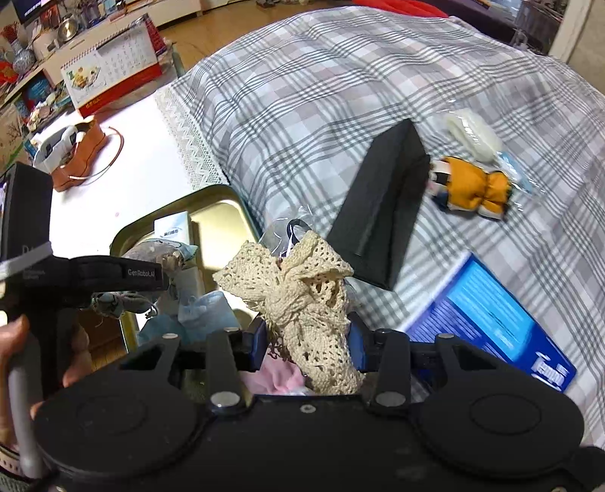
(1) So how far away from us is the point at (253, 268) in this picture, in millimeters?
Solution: 139mm
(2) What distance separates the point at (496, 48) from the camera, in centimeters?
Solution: 38.4cm
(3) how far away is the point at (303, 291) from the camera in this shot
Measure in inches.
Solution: 4.9in
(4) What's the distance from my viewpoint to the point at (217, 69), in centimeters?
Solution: 43.2cm
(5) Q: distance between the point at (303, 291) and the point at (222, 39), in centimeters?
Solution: 184.5cm
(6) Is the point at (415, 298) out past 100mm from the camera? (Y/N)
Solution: Y
